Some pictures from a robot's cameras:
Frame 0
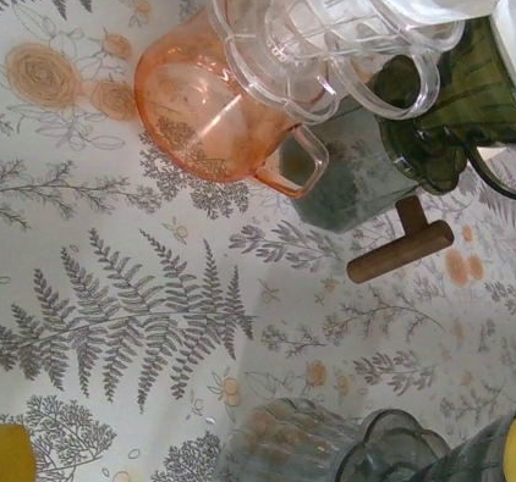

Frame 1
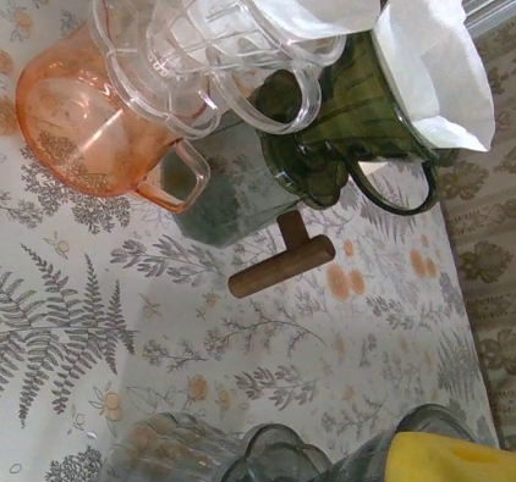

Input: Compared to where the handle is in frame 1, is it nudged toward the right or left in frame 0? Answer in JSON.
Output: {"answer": "right"}
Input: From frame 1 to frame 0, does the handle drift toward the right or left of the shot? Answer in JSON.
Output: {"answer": "right"}
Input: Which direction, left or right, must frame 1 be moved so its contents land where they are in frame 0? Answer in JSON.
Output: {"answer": "right"}
